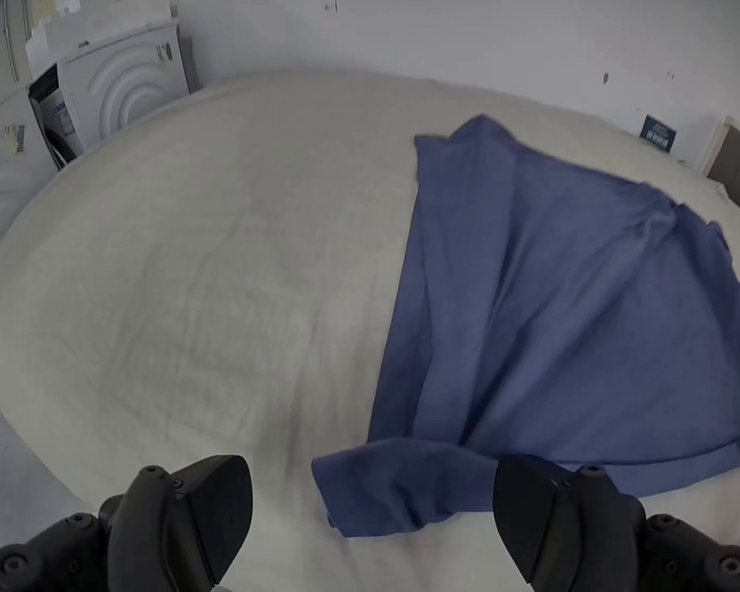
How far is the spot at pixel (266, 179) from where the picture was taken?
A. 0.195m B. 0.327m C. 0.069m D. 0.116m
B. 0.327m
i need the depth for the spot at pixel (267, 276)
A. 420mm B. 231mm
B. 231mm
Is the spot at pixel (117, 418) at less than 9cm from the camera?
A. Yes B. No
B. No
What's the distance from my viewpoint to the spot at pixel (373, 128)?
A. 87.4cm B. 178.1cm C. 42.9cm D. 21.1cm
C. 42.9cm
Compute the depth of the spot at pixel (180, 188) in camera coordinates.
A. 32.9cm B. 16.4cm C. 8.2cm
A. 32.9cm
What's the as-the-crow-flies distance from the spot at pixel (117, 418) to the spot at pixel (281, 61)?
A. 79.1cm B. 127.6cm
B. 127.6cm
